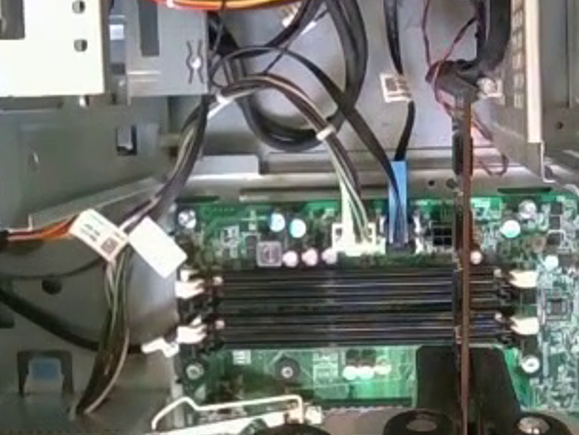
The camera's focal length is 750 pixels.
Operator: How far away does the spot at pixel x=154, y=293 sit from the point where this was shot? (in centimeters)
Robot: 37.9 cm
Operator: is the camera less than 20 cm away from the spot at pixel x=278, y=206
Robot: nope
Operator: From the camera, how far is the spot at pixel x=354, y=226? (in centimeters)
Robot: 31.6 cm
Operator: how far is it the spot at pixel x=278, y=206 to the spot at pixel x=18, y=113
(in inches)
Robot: 5.7 in
